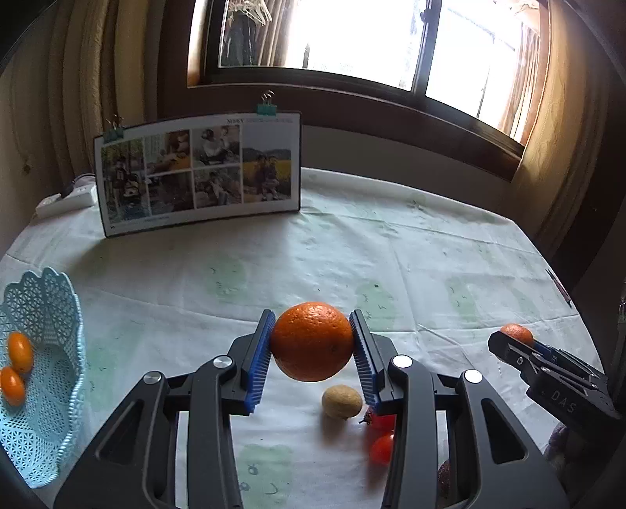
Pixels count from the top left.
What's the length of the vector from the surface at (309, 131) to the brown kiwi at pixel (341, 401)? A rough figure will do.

Around 65 cm, point to point.

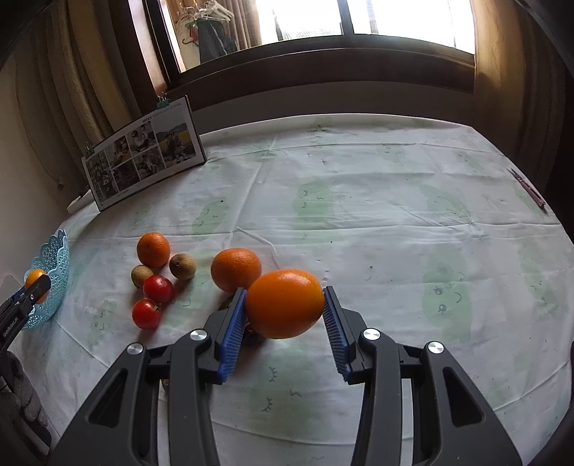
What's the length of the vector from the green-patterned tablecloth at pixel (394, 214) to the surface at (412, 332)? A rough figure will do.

Around 12 cm, point to point.

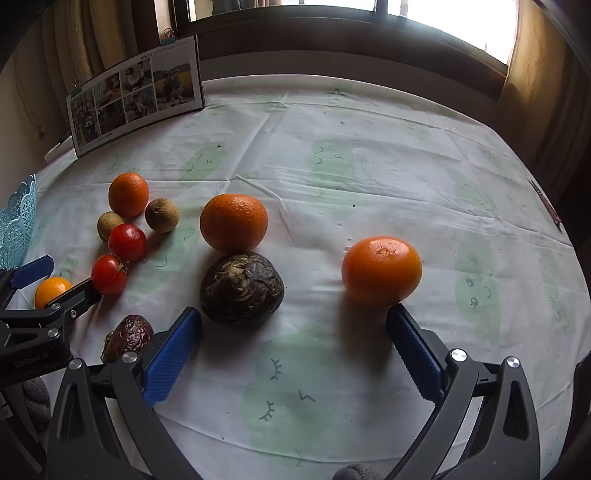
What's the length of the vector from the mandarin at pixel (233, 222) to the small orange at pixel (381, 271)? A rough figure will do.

Around 8 cm, point to point.

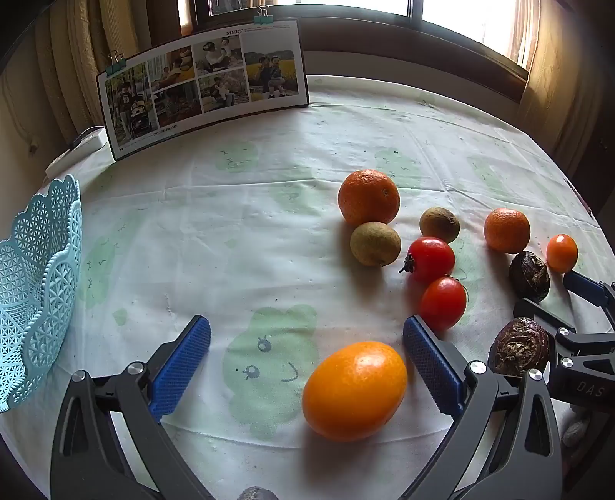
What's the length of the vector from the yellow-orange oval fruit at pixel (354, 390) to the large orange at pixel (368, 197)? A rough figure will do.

Around 10 cm, point to point.

